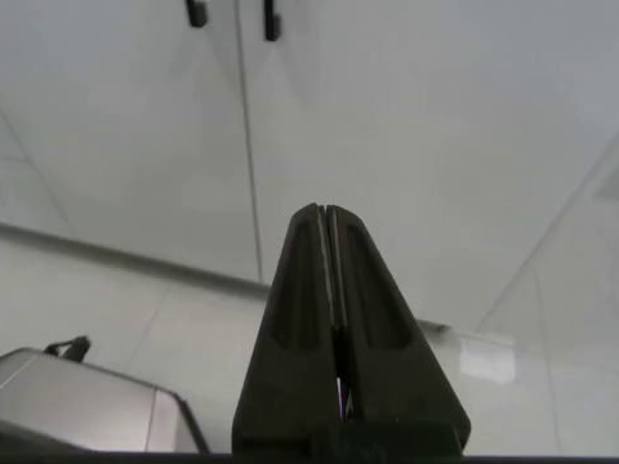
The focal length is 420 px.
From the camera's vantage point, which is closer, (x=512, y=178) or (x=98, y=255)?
(x=512, y=178)

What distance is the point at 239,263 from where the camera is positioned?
78.2cm

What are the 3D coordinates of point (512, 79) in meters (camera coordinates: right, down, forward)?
(0.193, -0.145, 0.406)

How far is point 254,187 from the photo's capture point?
61.2 cm

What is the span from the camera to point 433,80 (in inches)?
16.72

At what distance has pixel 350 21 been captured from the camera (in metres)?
0.40

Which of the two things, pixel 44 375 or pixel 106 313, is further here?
pixel 106 313

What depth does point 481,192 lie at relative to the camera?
0.52 meters

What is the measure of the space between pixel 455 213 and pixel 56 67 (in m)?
0.55

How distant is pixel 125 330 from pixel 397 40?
2.431 feet

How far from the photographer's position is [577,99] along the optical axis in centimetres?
40.6

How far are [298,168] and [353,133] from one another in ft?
0.32

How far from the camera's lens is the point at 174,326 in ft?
2.79

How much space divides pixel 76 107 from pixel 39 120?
89 mm

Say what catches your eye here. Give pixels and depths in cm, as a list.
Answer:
- cabinet doors [232,77]: 48.1 cm

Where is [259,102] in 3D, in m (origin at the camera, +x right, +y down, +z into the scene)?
(-0.059, -0.153, 0.496)

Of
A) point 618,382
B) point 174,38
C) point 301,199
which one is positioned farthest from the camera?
point 618,382

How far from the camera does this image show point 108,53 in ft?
1.63
